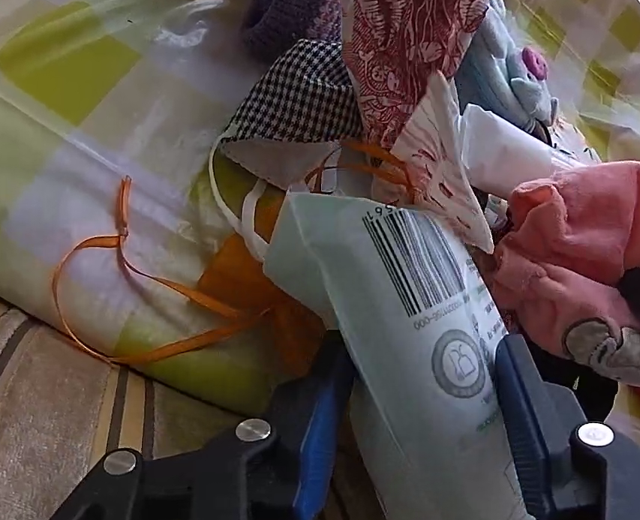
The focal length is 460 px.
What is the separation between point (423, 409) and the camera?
0.335 feet

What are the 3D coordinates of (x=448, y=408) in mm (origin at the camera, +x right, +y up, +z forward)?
(29, -35, 102)

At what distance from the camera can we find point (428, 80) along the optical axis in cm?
15.2

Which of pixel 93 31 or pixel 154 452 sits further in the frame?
pixel 93 31

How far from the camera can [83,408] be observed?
0.11 metres

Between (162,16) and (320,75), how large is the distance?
10.2 centimetres

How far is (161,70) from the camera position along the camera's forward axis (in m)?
0.20

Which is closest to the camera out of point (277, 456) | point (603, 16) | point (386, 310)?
point (277, 456)

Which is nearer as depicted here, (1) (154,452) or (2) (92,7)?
(1) (154,452)

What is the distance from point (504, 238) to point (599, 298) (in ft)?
0.17

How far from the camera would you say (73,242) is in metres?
0.15

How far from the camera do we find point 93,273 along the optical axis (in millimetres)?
150

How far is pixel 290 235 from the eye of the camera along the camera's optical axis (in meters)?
0.12

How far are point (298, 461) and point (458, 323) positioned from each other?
0.05 metres

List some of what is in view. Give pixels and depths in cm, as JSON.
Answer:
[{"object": "red-patterned cloth", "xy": [408, 34], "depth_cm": 15.3}, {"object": "pink fleece cloth", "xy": [581, 229], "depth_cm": 18.9}, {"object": "pale green wipes pack", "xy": [431, 305], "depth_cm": 11.0}]

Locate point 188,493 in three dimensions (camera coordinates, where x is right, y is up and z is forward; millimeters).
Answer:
(-25, -41, 72)

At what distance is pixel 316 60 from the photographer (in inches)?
7.49

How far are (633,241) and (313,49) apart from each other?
0.18 meters
